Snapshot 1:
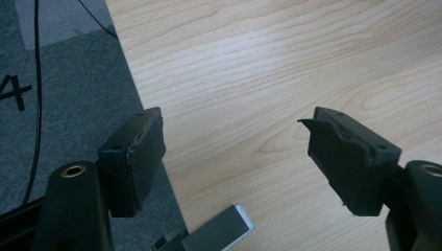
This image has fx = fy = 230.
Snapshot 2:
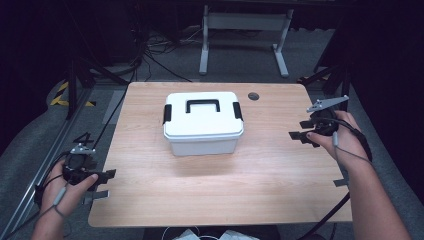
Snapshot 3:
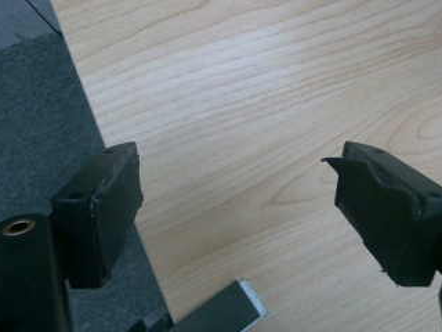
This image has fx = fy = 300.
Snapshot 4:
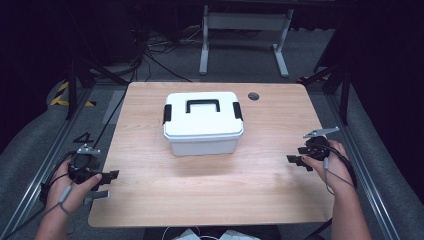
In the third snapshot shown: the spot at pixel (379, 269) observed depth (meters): 0.161
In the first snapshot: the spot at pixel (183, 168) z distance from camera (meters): 0.172
